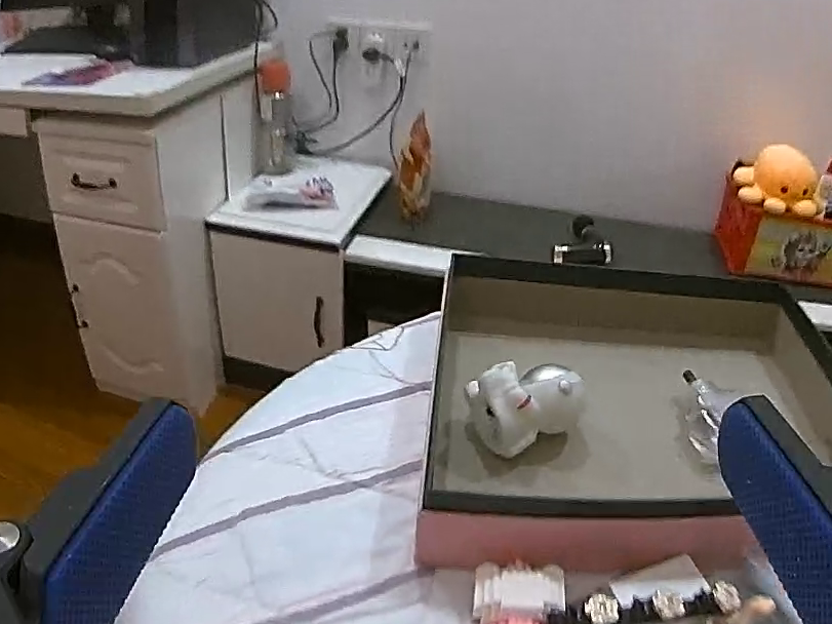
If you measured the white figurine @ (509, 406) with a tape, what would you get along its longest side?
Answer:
Probably 6.9 cm.
